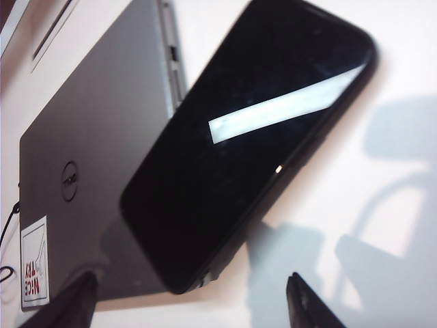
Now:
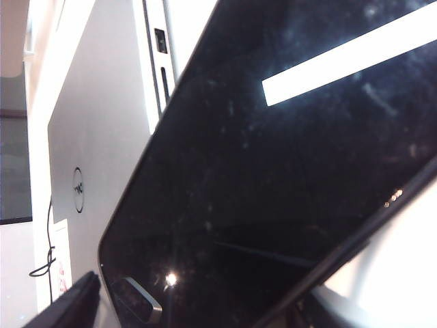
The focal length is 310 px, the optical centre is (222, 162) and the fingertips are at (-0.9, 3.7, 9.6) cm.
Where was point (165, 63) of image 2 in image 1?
[178, 67]
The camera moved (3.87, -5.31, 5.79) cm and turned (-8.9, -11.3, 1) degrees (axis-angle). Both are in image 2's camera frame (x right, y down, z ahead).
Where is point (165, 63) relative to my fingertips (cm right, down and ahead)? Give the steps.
Match in image 1: (178, 67)
Lens distortion: small
With the camera's turn undone = (178, 67) rotated by (8.9, 11.3, -1) degrees = (237, 13)
Disparity in x = 237 - 165 = 72 px
Pixels from centre = 237 - 222 = 15 px
Depth = (focal length * move right - pixels from centre * move ahead) / disparity = (310 * 3.87 - 15 * 5.79) / 72 = (1199.7 - 86.85) / 72 = 1112.85 / 72 = 15.5 cm
Right of the camera = (x - centre x) * depth / focal length = (165 - 222) * 15.5 / 310 = -2.9 cm
Down from the camera = (y - centre y) * depth / focal length = (63 - 162) * 15.5 / 310 = -5.0 cm
From the fingertips = (right, down, depth) - fingertips = (-2.9, -5.0, 15.5) - (-0.9, 3.7, 9.6) = (-2.0, -8.7, 5.9) cm
Between the fingers? no
